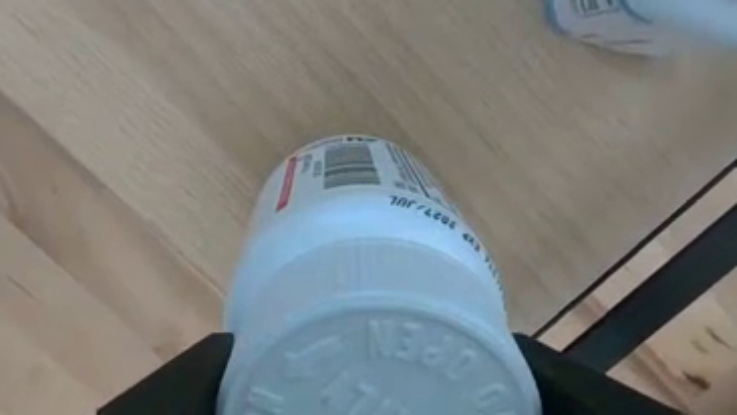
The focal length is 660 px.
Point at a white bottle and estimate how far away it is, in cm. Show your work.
Location: (381, 399)
Opposite edges: (232, 351), (518, 351)
Size in the image = 518 - 232 = 286 px
Actual size: about 3.7 cm
Distance = focal length * actual size / size in the image = 660 * 3.7 / 286 = 8.5 cm
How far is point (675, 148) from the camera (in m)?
0.170
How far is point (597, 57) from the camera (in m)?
0.166
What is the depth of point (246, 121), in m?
0.177
